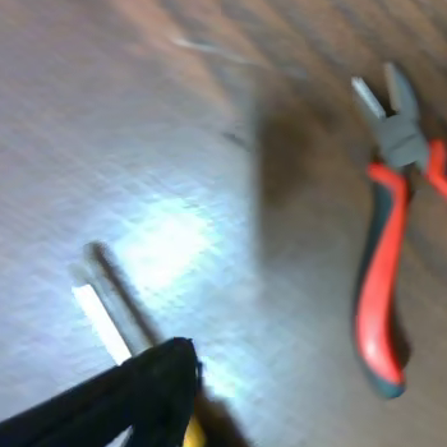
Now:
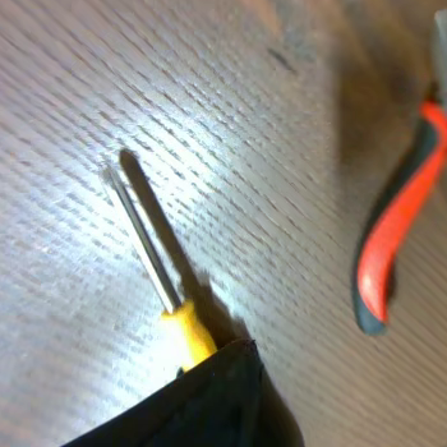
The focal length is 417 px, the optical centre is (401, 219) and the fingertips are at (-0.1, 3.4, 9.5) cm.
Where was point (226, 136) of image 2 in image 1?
[191, 218]
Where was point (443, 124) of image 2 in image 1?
[393, 180]
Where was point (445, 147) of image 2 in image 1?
[401, 200]
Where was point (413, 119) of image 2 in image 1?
[367, 183]
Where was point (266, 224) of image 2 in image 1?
[243, 298]
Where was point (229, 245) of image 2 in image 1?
[208, 322]
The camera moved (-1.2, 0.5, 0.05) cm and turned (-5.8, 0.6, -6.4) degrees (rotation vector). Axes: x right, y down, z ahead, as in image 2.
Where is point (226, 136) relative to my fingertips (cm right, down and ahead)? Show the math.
Same point in image 1: (191, 218)
Lens distortion: small
Without the rotation = (191, 218) rotated by (5.8, -0.6, 6.4) degrees = (188, 152)
Parallax in x = 188 − 226 = -38 px
Pixels from centre = 188 − 401 = -213 px
Depth = (focal length × move right − pixels from centre × move ahead) ÷ parallax = (417 × (-1.2) − (-213) × 0.05) ÷ (-38) = (-500.4 − (-10.65)) ÷ (-38) = -489.75 ÷ (-38) = 12.9 cm
Right of the camera = (x − centre x) × depth ÷ focal length = (226 − 401) × 12.9 ÷ 417 = -5.4 cm
Down from the camera = (y − centre y) × depth ÷ focal length = (136 − 219) × 12.9 ÷ 417 = -2.6 cm
Offset = (right, down, depth) − fingertips = (-5.4, -2.6, 12.9) − (-0.1, 3.4, 9.5) = (-5.3, -6.0, 3.4) cm
Is that point where the fingertips would close? no
